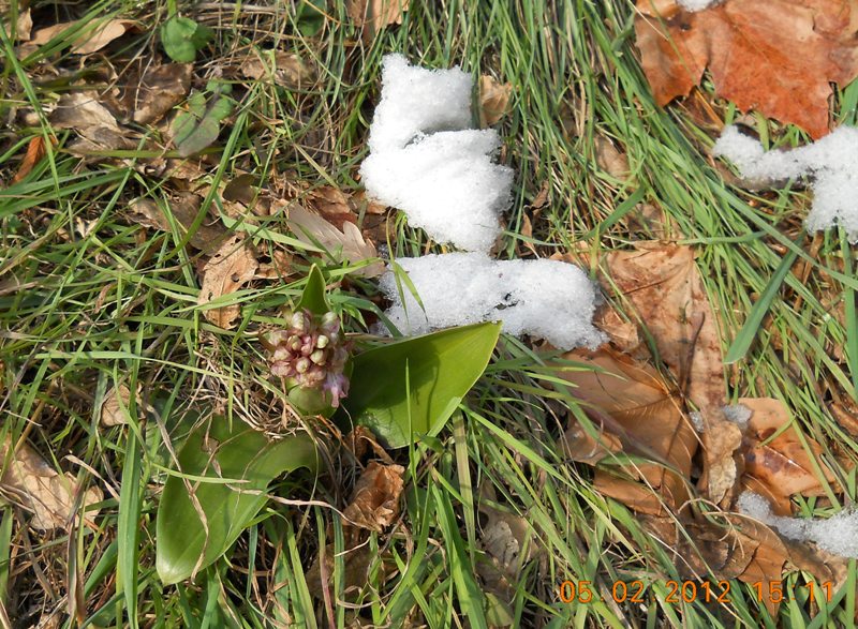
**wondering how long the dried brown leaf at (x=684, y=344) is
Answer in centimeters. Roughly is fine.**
around 15 centimeters

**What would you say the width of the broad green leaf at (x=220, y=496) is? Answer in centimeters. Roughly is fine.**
around 5 centimeters

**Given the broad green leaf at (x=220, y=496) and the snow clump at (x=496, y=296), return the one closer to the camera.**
the broad green leaf

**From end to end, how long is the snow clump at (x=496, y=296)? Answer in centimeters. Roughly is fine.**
around 12 centimeters

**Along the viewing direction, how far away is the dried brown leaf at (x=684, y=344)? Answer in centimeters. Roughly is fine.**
around 64 centimeters

